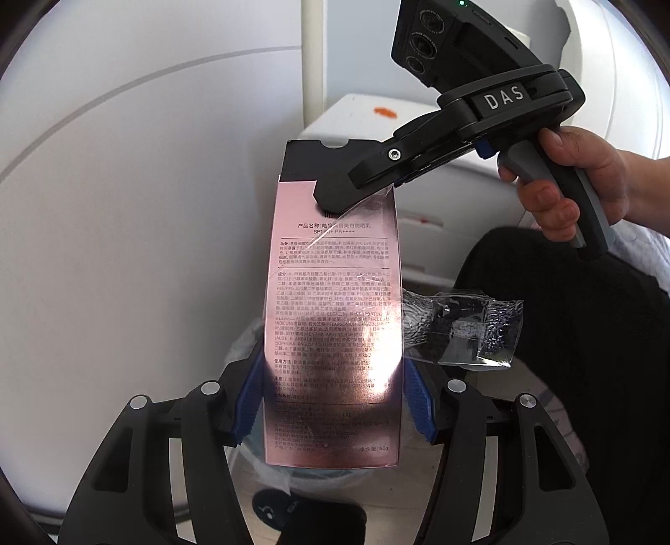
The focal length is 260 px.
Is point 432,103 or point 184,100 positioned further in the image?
point 432,103

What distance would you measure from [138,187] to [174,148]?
6.4 cm

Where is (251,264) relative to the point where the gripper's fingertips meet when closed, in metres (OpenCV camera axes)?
(-0.159, -0.056, 0.353)

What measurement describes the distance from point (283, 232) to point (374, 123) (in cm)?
30.6

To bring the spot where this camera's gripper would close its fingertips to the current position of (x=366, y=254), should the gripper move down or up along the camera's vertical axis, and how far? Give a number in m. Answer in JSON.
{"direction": "up", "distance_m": 0.044}

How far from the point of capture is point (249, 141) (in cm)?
37.1

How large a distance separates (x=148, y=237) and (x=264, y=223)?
0.969 ft

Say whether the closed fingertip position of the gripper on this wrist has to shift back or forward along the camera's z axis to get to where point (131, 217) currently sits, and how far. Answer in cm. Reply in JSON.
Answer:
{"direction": "forward", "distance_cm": 6.0}

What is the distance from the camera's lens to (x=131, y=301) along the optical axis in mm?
206

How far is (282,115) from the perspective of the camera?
1.478 ft

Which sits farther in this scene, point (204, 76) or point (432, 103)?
point (432, 103)

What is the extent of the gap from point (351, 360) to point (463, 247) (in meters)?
0.375

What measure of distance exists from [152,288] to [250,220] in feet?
0.786

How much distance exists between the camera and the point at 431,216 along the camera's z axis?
0.374m

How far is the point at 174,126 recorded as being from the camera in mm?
208

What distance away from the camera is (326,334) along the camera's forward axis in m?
0.108

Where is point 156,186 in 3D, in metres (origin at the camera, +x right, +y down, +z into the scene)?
(-0.187, -0.093, 0.214)

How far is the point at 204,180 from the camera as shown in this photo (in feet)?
0.959

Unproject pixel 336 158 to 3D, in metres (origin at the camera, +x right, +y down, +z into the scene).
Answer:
(0.001, -0.067, 0.139)

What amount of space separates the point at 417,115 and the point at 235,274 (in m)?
0.442

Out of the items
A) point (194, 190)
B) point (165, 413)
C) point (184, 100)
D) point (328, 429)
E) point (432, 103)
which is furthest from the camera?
point (432, 103)

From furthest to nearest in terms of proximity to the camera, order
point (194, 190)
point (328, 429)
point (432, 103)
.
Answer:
point (432, 103)
point (194, 190)
point (328, 429)

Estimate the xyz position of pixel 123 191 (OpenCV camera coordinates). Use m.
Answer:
(-0.196, -0.078, 0.172)

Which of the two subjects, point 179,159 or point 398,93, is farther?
point 398,93

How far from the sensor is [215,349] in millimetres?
394

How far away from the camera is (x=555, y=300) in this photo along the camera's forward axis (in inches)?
8.31

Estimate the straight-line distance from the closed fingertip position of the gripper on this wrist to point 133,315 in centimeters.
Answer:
22.6
